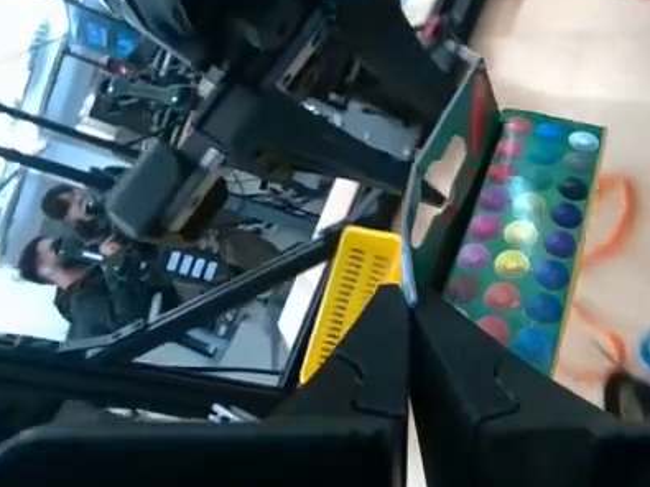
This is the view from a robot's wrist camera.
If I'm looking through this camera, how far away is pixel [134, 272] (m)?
2.06 meters
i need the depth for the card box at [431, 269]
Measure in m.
0.11 meters
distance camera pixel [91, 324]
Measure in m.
2.24 meters
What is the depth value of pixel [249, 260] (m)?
2.19 meters
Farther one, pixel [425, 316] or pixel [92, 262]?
pixel [92, 262]
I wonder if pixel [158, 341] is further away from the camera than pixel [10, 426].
nope
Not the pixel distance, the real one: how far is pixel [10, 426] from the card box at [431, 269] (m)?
3.00 meters
